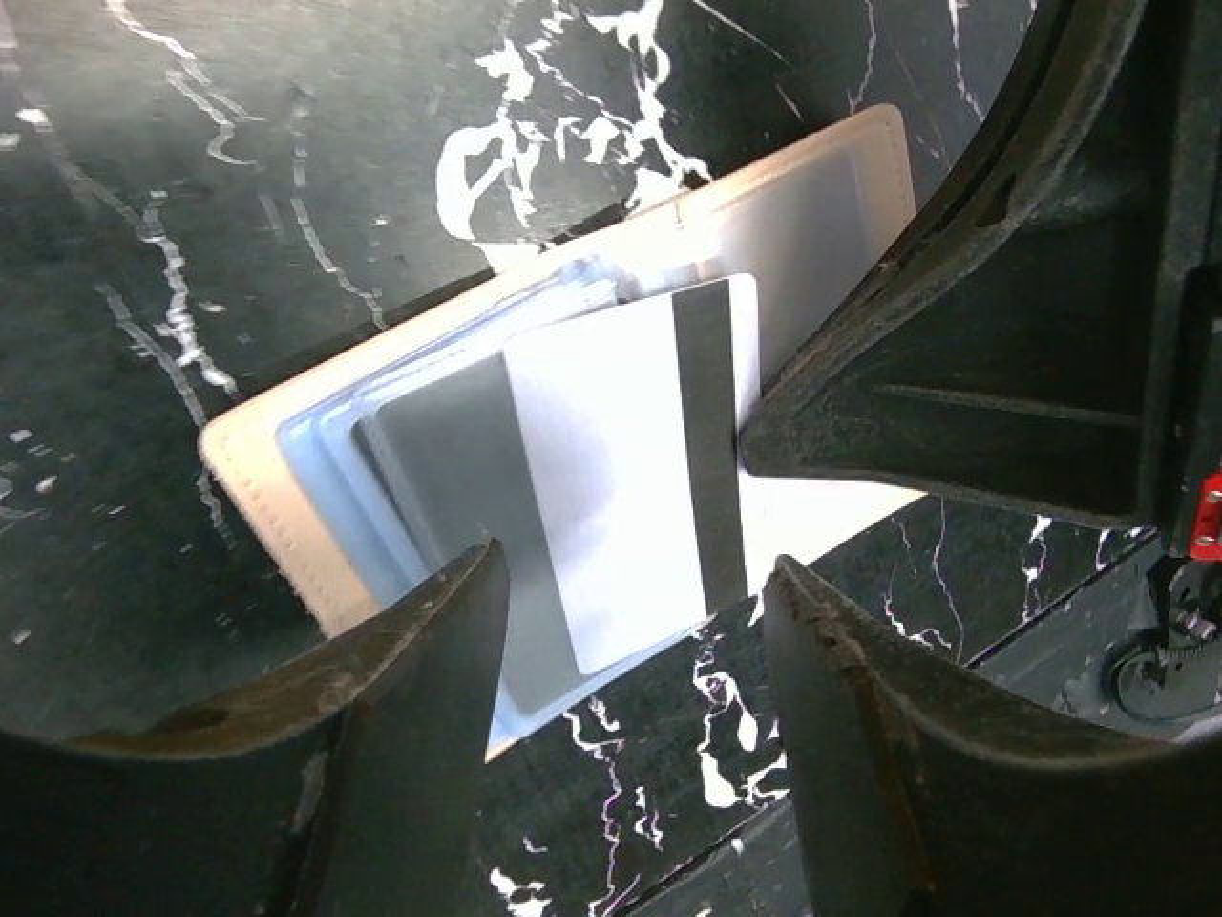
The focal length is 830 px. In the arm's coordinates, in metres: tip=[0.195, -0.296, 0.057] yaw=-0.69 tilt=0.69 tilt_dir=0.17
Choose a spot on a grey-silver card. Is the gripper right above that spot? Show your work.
Grey-silver card: at (623, 488)
Spot straight below the gripper: (562, 505)
Offset right in the image: about 0.014 m
Offset up in the image: about 0.001 m
Image right, in the arm's axes = (cos(yaw), sin(yaw)) = (cos(-0.69), sin(-0.69)) = (0.771, -0.637)
Image up, in the arm's axes = (-sin(yaw), cos(yaw)) = (0.637, 0.771)
Move = offset right * image right + offset up * image up = 0.014 * (0.771, -0.637) + 0.001 * (0.637, 0.771) = (0.011, -0.008) m
Goal = tip + move = (0.195, -0.296) + (0.011, -0.008) = (0.206, -0.304) m
Distance to move = sqrt(0.011^2 + (-0.008)^2) = 0.014 m
Lined up (within 0.02 m)? 0.014 < 0.02, so yes
